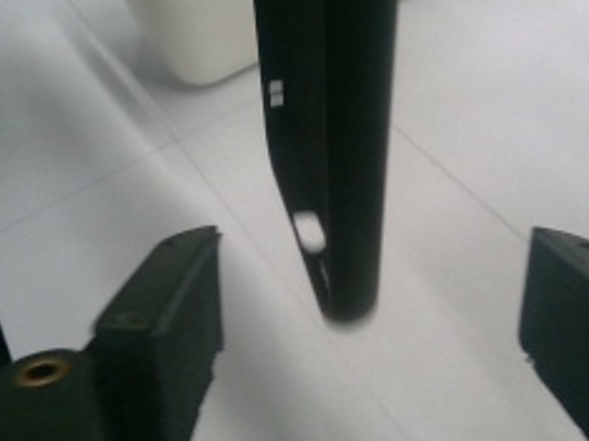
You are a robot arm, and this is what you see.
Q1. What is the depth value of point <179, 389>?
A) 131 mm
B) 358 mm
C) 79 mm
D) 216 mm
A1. C

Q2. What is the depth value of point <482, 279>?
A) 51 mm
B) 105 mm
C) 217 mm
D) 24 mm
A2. C

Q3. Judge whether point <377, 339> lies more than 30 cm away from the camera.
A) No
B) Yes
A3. A

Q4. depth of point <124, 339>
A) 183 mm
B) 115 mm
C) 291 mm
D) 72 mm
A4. D

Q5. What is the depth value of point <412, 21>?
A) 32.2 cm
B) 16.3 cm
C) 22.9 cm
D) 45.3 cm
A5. A

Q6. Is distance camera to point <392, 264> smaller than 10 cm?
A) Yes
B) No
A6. B

